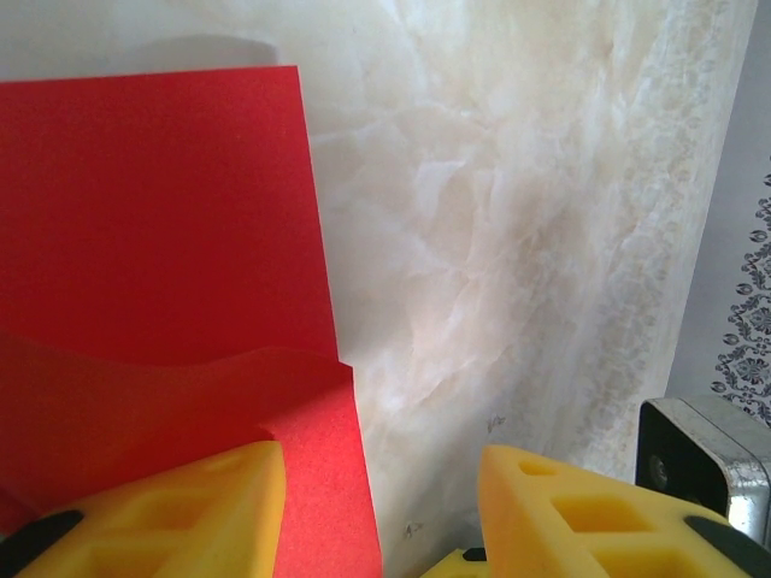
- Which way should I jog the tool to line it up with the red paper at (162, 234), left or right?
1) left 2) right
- 1)
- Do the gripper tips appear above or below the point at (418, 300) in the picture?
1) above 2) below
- 2)
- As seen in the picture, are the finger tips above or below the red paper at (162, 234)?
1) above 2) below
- 2)
